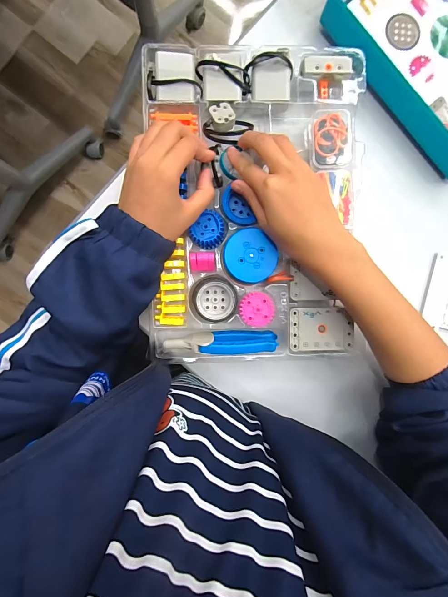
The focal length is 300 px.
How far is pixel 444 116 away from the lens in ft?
1.217

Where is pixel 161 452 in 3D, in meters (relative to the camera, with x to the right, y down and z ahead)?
(-0.039, 0.098, 0.190)

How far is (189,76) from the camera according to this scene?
333 mm

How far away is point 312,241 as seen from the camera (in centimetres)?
28.0

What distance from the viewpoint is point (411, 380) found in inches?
11.74

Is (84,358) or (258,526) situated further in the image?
(84,358)

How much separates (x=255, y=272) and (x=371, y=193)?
0.709ft

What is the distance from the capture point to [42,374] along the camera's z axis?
32.0 cm

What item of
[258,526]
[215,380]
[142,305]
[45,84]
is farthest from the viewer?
[45,84]

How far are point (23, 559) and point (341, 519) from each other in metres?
0.157

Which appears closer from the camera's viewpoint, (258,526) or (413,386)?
(258,526)

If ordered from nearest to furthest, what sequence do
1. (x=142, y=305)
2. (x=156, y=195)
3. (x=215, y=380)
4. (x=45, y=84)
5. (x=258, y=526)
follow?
(x=258, y=526)
(x=156, y=195)
(x=142, y=305)
(x=215, y=380)
(x=45, y=84)

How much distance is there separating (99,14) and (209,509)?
1.297 m

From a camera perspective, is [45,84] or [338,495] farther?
[45,84]

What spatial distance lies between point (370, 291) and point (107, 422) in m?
0.241

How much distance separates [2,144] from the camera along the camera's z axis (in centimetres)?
96.7

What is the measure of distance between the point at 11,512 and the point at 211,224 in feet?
0.918

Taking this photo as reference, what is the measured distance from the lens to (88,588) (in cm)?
12.5

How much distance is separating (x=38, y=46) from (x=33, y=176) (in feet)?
1.532

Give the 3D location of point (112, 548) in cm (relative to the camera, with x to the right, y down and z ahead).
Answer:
(-5.2, 11.6, 13.9)

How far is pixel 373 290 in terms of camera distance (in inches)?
10.95

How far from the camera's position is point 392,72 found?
0.335 meters

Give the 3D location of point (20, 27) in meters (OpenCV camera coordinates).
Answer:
(-0.631, -0.840, 0.930)
